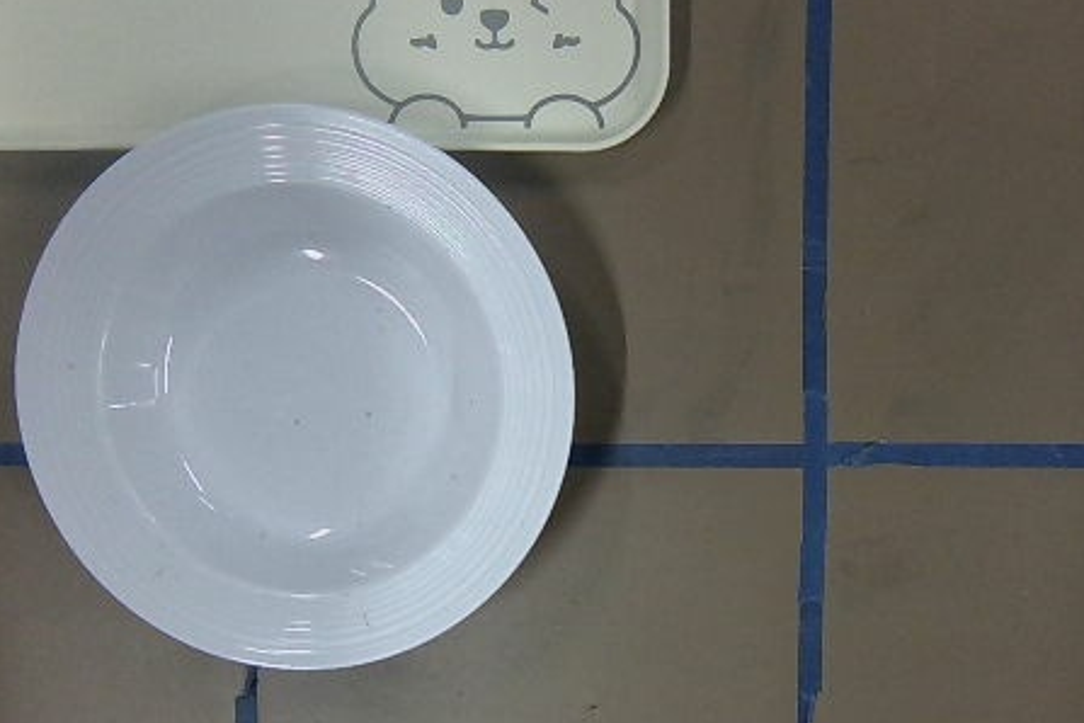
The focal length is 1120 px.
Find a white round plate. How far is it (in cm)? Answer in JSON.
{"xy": [294, 355], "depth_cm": 46.7}
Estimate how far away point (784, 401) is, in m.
0.467
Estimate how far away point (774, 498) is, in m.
0.471
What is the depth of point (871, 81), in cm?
45.1
